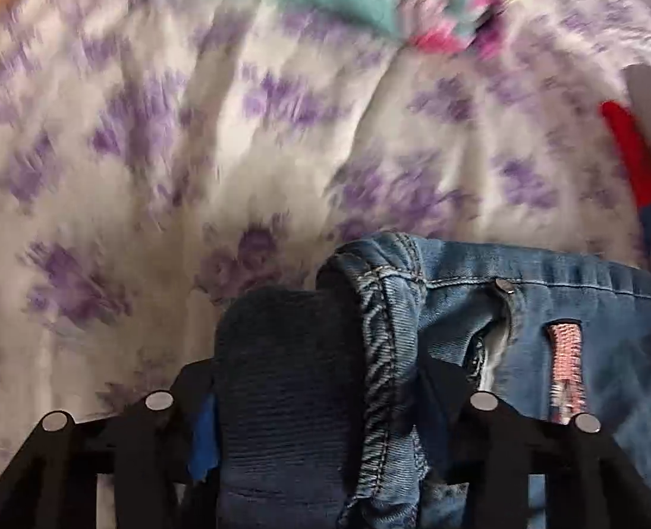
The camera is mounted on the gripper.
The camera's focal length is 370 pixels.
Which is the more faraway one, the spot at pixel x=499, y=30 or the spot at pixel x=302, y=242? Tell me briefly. It would be the spot at pixel x=499, y=30.
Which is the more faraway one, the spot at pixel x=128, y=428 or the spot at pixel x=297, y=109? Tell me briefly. It would be the spot at pixel x=297, y=109.
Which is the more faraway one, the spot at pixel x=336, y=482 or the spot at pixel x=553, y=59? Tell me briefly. It would be the spot at pixel x=553, y=59.
